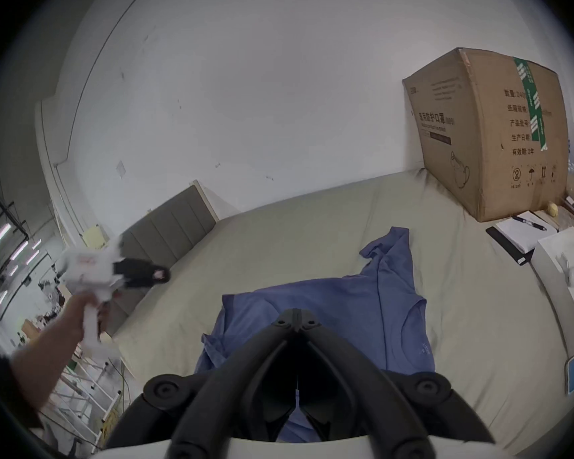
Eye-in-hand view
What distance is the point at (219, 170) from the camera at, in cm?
It's about 126.6 cm away.
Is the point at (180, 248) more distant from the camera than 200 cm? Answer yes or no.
No
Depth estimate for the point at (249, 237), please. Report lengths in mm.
Around 914 mm.
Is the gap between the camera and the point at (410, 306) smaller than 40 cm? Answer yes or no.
Yes
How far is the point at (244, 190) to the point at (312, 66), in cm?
The distance is about 90.5 cm.
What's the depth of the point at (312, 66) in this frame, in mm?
Estimated at 744 mm.
